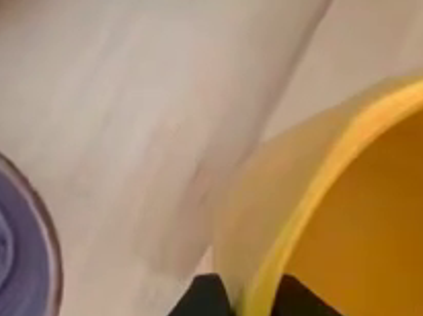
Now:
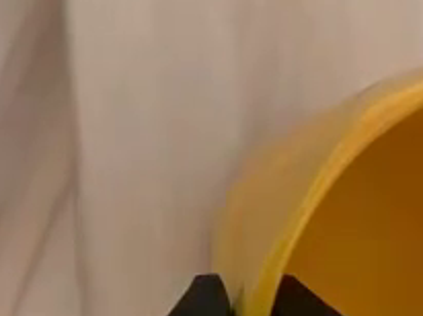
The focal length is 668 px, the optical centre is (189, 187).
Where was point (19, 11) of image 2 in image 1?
out of view
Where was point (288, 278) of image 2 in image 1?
on the gripper
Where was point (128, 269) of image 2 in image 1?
out of view
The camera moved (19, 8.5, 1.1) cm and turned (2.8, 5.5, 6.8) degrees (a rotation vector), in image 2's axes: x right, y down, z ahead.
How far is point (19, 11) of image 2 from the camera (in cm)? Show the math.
Same point in image 1: out of view, so can't triangulate
Depth by eye ≈ 32.8 cm
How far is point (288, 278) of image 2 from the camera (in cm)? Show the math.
Same point in image 1: it moves with the camera, so can't triangulate
Depth by eye ≈ 10.6 cm
